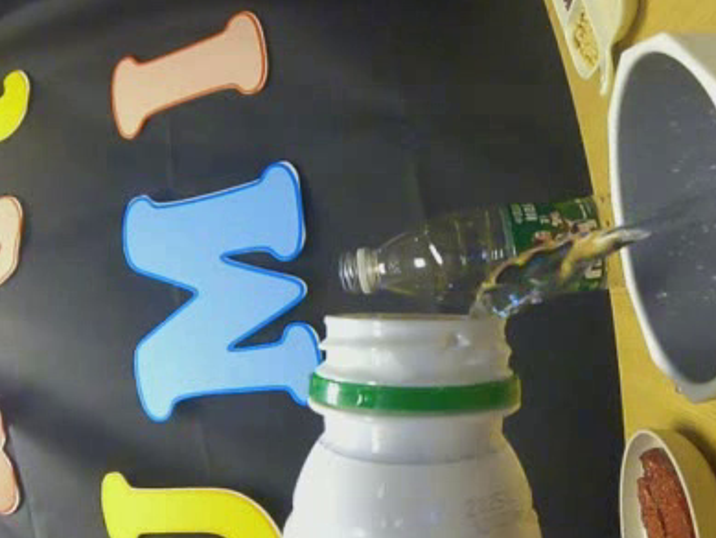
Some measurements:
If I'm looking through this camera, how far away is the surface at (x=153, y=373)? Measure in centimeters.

About 84.3 cm from the camera.

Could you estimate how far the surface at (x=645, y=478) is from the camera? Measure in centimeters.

Roughly 30.8 cm from the viewpoint.

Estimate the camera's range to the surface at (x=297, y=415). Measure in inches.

The surface at (x=297, y=415) sits about 30.3 in away.

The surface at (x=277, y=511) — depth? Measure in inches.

It's 29.3 in away.

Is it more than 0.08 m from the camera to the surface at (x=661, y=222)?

yes

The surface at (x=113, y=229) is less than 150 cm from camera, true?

yes

